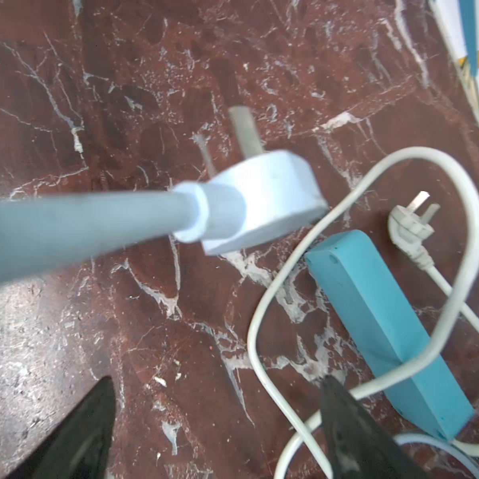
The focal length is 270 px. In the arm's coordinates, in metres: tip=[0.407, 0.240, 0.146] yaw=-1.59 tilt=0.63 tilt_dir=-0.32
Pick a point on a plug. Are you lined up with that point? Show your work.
Plug: at (409, 226)
Spot straight below the gripper: (183, 323)
Gap right in the picture ≈ 0.193 m
Gap up in the picture ≈ 0.077 m
Picture right, in the arm's axes = (cos(yaw), sin(yaw)) = (cos(-1.59), sin(-1.59)) = (-0.019, -1.000)
Picture up, in the arm's axes = (-sin(yaw), cos(yaw)) = (1.000, -0.019)
Move = gap right * picture right + gap up * picture up = 0.193 * (-0.019, -1.000) + 0.077 * (1.000, -0.019) = (0.073, -0.194) m
Target = tip + move = (0.407, 0.240) + (0.073, -0.194) = (0.480, 0.046) m
Distance to move = sqrt(0.073^2 + (-0.194)^2) = 0.207 m
Lined up (within 0.02 m)? 0.207 >= 0.02, so no
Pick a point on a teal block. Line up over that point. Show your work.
Teal block: at (351, 273)
Spot straight below the gripper: (183, 323)
Gap right in the picture ≈ 0.116 m
Gap up in the picture ≈ 0.038 m
Picture right, in the arm's axes = (cos(yaw), sin(yaw)) = (cos(-1.59), sin(-1.59)) = (-0.019, -1.000)
Picture up, in the arm's axes = (-sin(yaw), cos(yaw)) = (1.000, -0.019)
Move = gap right * picture right + gap up * picture up = 0.116 * (-0.019, -1.000) + 0.038 * (1.000, -0.019) = (0.036, -0.117) m
Target = tip + move = (0.407, 0.240) + (0.036, -0.117) = (0.443, 0.123) m
Distance to move = sqrt(0.036^2 + (-0.117)^2) = 0.122 m
Already lined up (within 0.02 m)? 0.122 >= 0.02, so no
